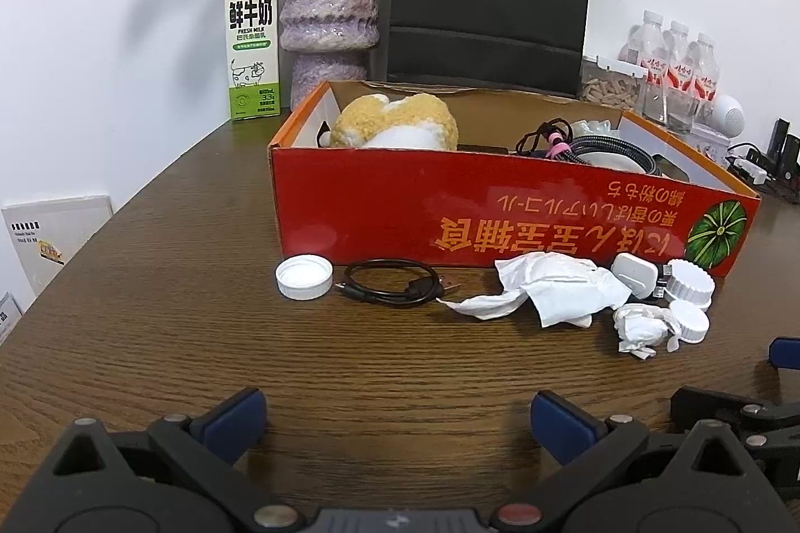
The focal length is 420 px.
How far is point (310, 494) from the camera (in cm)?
13.0
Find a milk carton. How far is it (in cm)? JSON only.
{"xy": [252, 5], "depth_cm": 43.2}
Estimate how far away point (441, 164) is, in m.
0.197
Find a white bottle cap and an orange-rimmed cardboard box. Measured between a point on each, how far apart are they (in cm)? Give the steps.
White bottle cap: pixel (305, 277), depth ≈ 21.3 cm
Orange-rimmed cardboard box: pixel (345, 204), depth ≈ 21.1 cm
Gap in the image plane ≈ 4.3 cm
Depth gap = 21.3 - 21.1 = 0.2 cm
Total distance = √(gap in the image plane² + depth gap²) = √(4.3² + 0.2²) = 4.3 cm
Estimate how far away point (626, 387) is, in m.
0.171
